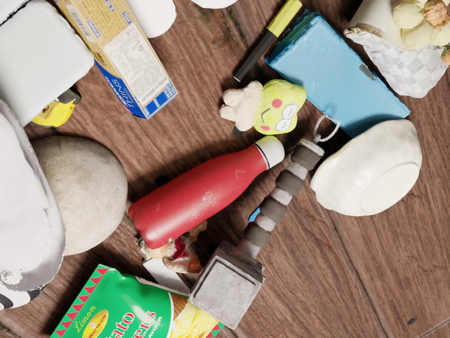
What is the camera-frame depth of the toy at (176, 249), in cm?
70.9
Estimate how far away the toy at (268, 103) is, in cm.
64.2
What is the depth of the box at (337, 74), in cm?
67.1
